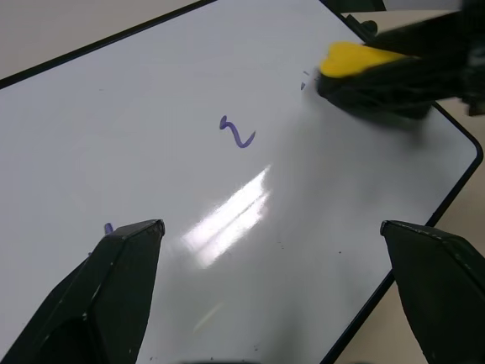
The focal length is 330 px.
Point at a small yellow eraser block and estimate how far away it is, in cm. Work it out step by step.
Location: (349, 59)
Opposite edges: (324, 60), (395, 60)
Apparent span = 395 - 324 = 71 px
True span ≈ 3.8 cm
Depth = focal length * true span / apparent span = 330 * 3.8 / 71 = 17.7 cm
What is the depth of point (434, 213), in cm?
18.8
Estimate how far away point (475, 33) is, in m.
0.143
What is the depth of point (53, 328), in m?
0.057
